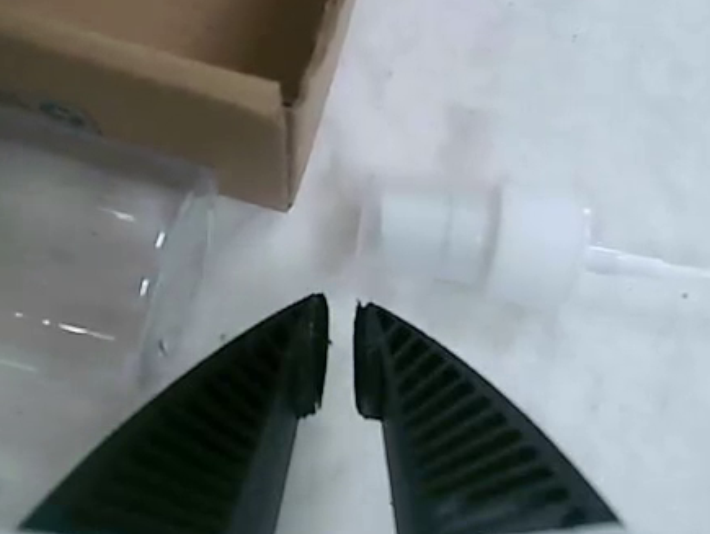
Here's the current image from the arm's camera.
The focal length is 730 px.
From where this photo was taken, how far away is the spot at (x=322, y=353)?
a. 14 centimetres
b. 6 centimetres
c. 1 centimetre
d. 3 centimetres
a
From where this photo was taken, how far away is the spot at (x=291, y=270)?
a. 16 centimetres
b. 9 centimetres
a
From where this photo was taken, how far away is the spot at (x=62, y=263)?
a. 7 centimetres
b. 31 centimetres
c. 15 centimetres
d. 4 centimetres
c
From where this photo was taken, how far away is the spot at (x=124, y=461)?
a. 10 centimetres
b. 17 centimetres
a
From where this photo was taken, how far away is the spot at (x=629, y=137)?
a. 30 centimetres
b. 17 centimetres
b
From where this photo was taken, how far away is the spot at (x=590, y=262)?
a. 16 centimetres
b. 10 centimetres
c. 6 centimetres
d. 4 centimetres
a
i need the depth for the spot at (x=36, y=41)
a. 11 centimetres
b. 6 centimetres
a
